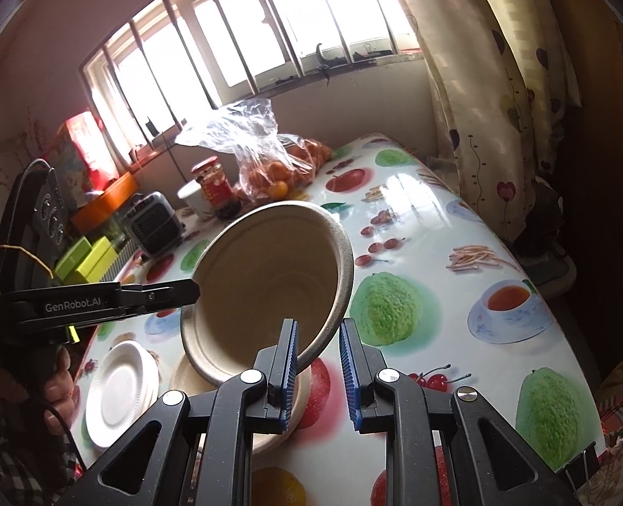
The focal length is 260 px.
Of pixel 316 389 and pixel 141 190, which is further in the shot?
pixel 141 190

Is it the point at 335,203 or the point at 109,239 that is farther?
the point at 109,239

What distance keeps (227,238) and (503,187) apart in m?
0.507

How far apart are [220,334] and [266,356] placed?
3.88 inches

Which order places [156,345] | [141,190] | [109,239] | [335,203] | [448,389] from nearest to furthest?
1. [448,389]
2. [156,345]
3. [335,203]
4. [109,239]
5. [141,190]

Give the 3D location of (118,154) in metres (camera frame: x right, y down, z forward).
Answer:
(-0.722, -0.374, 0.719)

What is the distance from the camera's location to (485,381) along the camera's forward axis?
151mm

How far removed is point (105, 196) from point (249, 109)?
0.551 metres

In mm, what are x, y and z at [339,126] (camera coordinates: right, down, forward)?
(77, -359, 669)

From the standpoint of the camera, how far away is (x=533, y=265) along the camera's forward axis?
50.6 centimetres

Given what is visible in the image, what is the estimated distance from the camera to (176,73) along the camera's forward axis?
1.916ft

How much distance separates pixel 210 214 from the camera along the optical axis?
595 mm

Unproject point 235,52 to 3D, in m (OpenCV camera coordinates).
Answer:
(-0.221, -0.578, 0.554)

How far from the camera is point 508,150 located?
0.358 meters

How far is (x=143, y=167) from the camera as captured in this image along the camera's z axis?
747mm

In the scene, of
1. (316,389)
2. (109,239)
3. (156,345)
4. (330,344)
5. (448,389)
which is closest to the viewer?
(448,389)

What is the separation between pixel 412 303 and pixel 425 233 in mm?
104

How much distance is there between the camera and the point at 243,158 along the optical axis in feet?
1.734

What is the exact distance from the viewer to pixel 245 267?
0.669 ft

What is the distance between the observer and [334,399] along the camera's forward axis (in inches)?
7.69

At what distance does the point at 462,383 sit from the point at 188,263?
480 millimetres

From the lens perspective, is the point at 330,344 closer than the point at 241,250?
No

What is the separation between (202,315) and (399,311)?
0.178 metres
